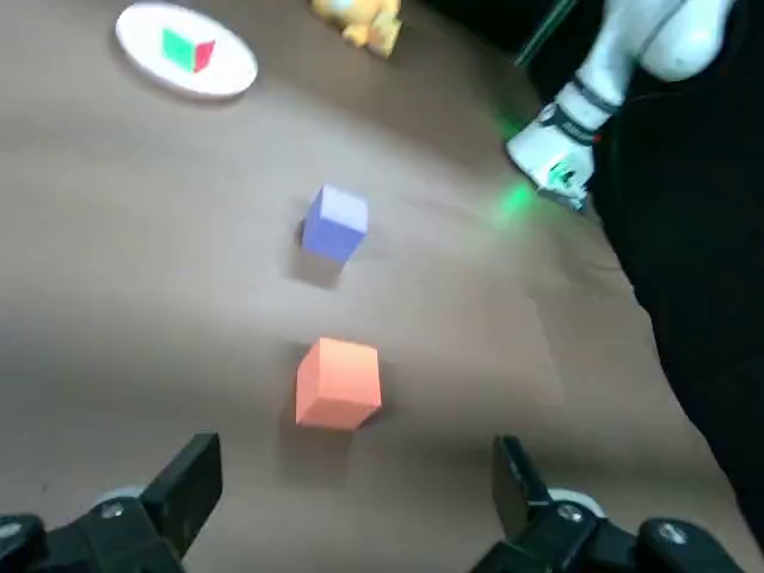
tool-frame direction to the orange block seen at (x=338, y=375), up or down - down
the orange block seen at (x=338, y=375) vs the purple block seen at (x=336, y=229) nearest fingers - the orange block
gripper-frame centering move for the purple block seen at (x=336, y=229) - left by 0.055 m, up by 0.075 m
